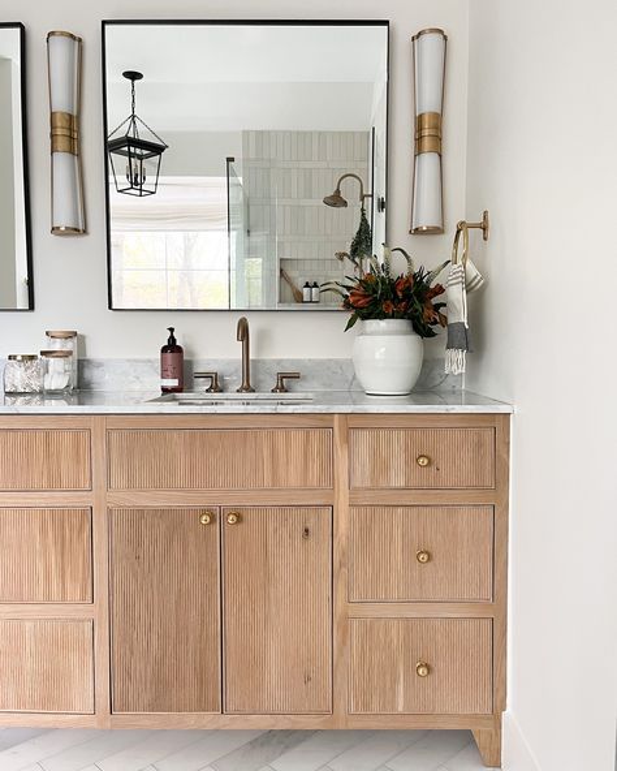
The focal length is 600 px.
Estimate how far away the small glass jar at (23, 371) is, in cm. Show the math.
Endpoints: (23, 353), (23, 394)
True size ~ 13.1 cm
Size in pixels = 394 - 353 = 41 px
Distance from the camera = focal length * true size / size in pixels = 600 * 13.1 / 41 = 191.7 cm
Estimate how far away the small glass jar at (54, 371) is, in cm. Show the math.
Endpoints: (57, 349), (56, 393)
True size ~ 14.4 cm
Size in pixels = sqrt((57 - 56)**2 + (393 - 349)**2) = 44 px
Distance from the camera = focal length * true size / size in pixels = 600 * 14.4 / 44 = 196.4 cm
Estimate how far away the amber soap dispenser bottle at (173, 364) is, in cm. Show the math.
Endpoints: (172, 327), (171, 393)
True size ~ 22.1 cm
Size in pixels = sqrt((172 - 171)**2 + (393 - 327)**2) = 66 px
Distance from the camera = focal length * true size / size in pixels = 600 * 22.1 / 66 = 200.9 cm
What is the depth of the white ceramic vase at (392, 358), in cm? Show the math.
Endpoints: (387, 319), (387, 396)
True size ~ 22.8 cm
Size in pixels = 396 - 319 = 77 px
Distance from the camera = focal length * true size / size in pixels = 600 * 22.8 / 77 = 177.7 cm
